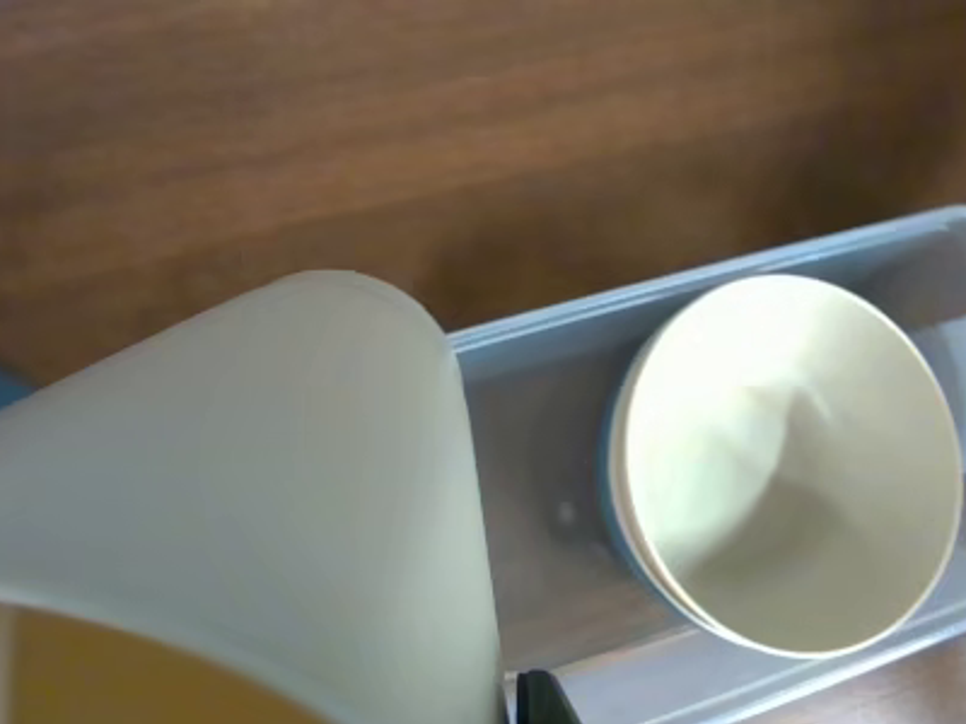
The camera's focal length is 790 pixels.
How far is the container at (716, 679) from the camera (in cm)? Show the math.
Actual span ~ 19.0 cm
Edge pixels: (712, 266), (824, 686)
Span in the image = sqrt((824 - 712)**2 + (686 - 266)**2) = 435 px
Distance = focal length * actual span / span in the image = 790 * 19.0 / 435 = 34.5 cm
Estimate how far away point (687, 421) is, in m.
0.40
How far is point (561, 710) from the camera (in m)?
0.08
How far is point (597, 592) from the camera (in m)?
0.42
